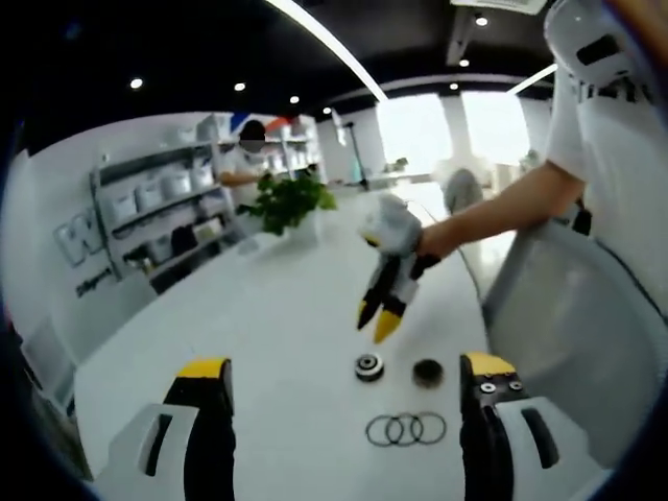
From the viewpoint of this photo, the point at (354, 445) is 0.187 metres away.
From the viewpoint of this photo, the point at (214, 335) is 0.444 metres away.
From the viewpoint of this photo, the point at (486, 316) is 0.336 metres away.
From the viewpoint of this photo, the point at (207, 198) is 2.502 metres away.
